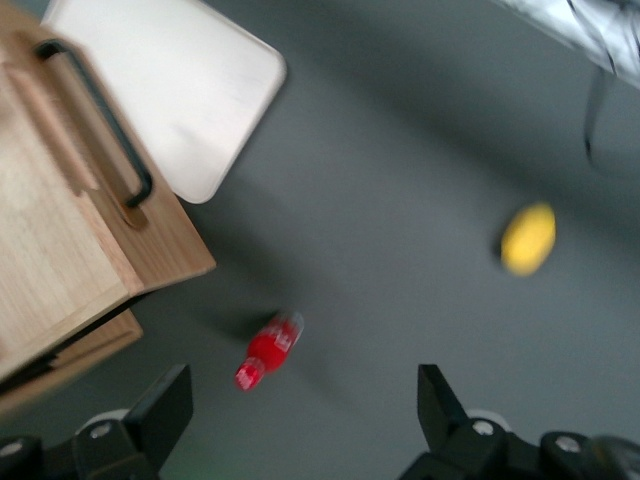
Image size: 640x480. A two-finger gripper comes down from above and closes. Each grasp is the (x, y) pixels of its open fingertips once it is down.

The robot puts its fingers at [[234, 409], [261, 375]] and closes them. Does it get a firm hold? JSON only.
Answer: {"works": false, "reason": "finger_hits_object"}

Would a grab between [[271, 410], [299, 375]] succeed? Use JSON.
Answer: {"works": false, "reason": "misses"}

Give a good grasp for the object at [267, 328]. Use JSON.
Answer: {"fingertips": [[238, 353], [260, 387]]}

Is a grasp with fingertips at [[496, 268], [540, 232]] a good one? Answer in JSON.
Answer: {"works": false, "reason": "finger_hits_object"}

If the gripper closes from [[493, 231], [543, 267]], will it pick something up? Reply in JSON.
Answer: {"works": true}

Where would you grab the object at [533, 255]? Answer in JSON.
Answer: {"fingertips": [[504, 226], [549, 251]]}

